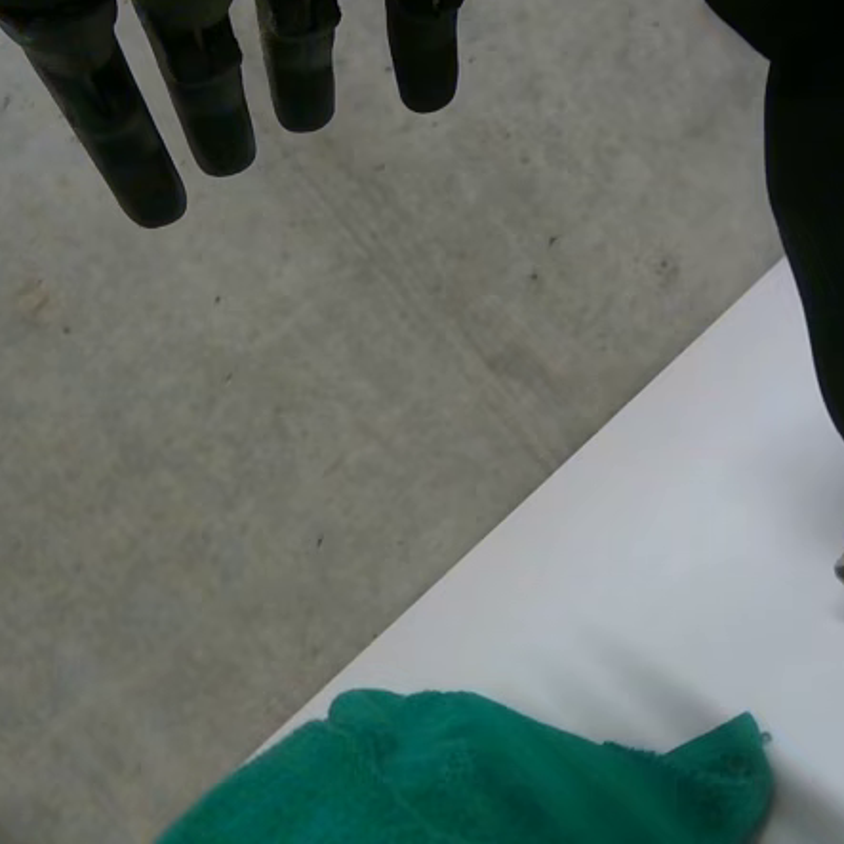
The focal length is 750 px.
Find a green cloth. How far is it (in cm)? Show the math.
Position in the image: (465, 776)
Edges: (244, 765), (770, 765)
Apparent span = 770 - 244 = 526 px
Physical span: about 21.6 cm
Depth = focal length * physical span / apparent span = 750 * 21.6 / 526 = 30.8 cm
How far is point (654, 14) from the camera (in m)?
0.727
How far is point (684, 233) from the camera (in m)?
0.738
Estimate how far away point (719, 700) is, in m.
0.323
